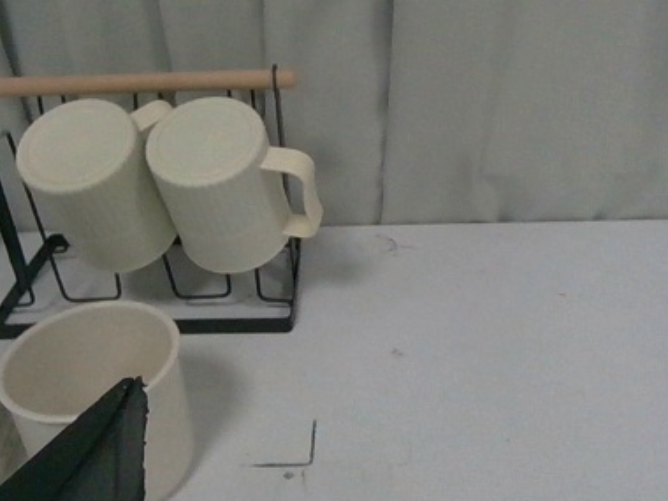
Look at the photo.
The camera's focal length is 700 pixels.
In this image, the depth of point [248, 428] is roughly 440 millimeters.
In this image, the depth of point [580, 222] is roughly 626 millimeters.
In this image, the depth of point [287, 16] is roughly 495 millimeters.
In this image, the depth of point [217, 123] is roughly 430 millimeters.
In this image, the depth of point [257, 46] is roughly 516 millimeters.
